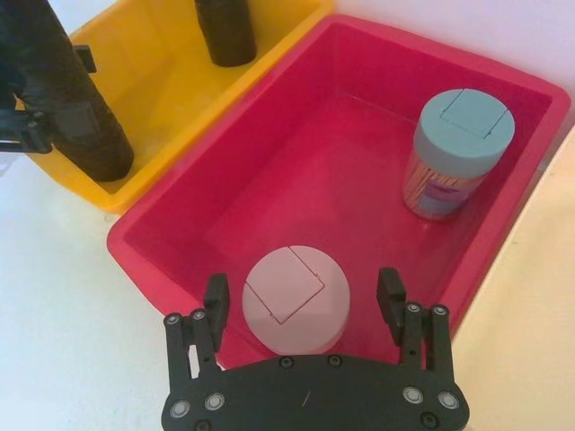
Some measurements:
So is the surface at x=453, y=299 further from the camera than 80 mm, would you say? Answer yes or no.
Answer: Yes
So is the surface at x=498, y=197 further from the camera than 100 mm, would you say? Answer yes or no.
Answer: Yes
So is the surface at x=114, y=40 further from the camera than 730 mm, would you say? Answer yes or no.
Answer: No
